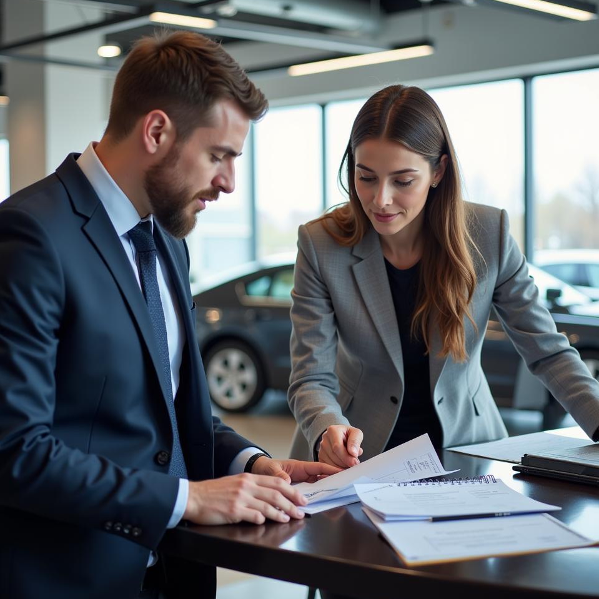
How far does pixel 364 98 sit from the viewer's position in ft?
36.1

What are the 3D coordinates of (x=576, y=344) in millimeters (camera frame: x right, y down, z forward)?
(1822, 296, 6003)

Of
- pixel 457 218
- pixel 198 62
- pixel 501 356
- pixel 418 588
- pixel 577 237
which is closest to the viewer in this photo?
pixel 418 588

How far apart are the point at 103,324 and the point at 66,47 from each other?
8.87 metres

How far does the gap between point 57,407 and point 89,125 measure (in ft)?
28.7

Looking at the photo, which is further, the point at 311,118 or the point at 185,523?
the point at 311,118

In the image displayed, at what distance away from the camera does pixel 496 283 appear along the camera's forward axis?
237 cm

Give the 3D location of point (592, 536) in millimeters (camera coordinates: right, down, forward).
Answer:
(461, 373, 1436)

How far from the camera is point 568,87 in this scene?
9206 millimetres

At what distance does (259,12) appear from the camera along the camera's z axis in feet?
30.9

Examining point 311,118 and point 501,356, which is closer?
point 501,356

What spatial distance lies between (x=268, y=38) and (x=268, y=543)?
6.83 meters

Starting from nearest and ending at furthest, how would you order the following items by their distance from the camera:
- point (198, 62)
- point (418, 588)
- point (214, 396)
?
point (418, 588) → point (198, 62) → point (214, 396)

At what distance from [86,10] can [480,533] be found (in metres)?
9.40

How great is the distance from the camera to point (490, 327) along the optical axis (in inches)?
239

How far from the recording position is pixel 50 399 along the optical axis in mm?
1420

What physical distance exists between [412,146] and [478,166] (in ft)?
26.3

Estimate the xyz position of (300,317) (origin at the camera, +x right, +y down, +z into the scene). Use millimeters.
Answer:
(2, 47, 2346)

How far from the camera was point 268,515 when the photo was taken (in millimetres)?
1491

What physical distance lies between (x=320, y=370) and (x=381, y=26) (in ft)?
29.3

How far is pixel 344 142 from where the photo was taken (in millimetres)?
11292

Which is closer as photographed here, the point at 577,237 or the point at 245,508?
the point at 245,508

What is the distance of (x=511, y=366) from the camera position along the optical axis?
600 centimetres
